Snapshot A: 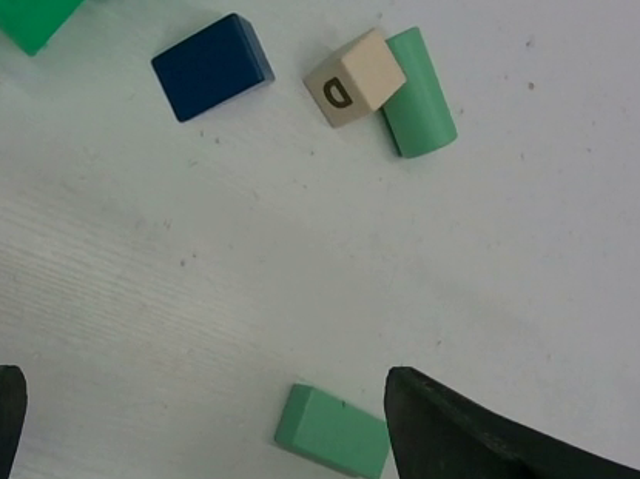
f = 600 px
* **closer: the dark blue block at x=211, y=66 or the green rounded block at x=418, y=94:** The dark blue block.
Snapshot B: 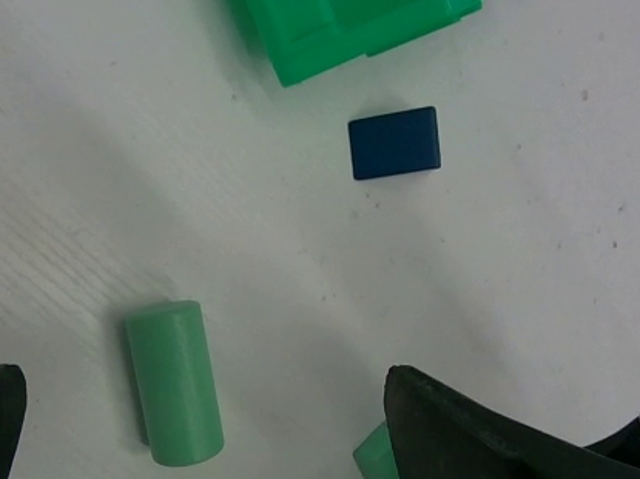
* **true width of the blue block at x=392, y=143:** 3 cm.
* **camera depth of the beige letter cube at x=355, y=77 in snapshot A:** 27 cm.
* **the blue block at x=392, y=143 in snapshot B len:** 4 cm.
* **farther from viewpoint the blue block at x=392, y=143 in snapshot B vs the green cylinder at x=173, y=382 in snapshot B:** The blue block.
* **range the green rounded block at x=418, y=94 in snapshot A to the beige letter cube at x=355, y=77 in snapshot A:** 4 cm.
